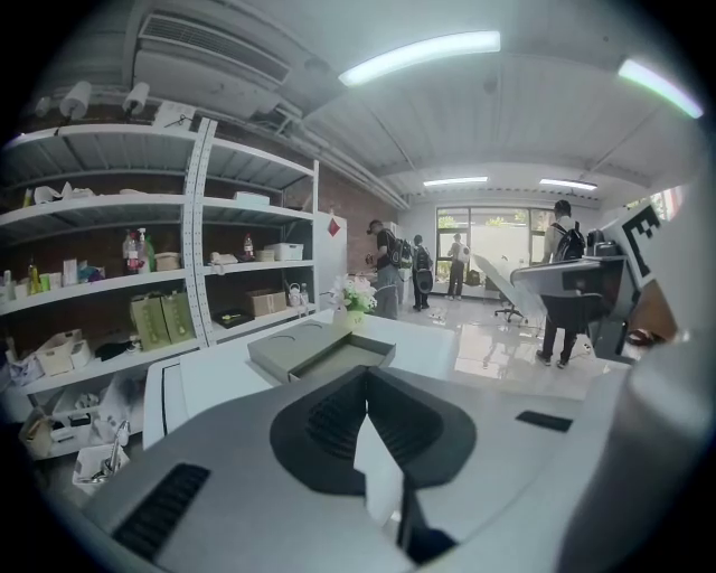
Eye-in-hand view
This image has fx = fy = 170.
> Please tell me whether the surface at (483, 306) or the open box at (318, 351) is farther from the camera.
a. the surface at (483, 306)
b. the open box at (318, 351)
a. the surface at (483, 306)
> What's nearer the camera in this picture, the surface at (328, 149) or the surface at (222, 206)?
a. the surface at (222, 206)
b. the surface at (328, 149)
a. the surface at (222, 206)
> Quick one: depth of the surface at (285, 214)?
a. 122 cm
b. 220 cm
a. 122 cm
> Depth to the surface at (424, 265), please.
a. 302 cm
b. 141 cm
c. 66 cm
a. 302 cm
> Need depth of the surface at (386, 334) from the camera.
a. 116 cm
b. 29 cm
c. 58 cm
c. 58 cm
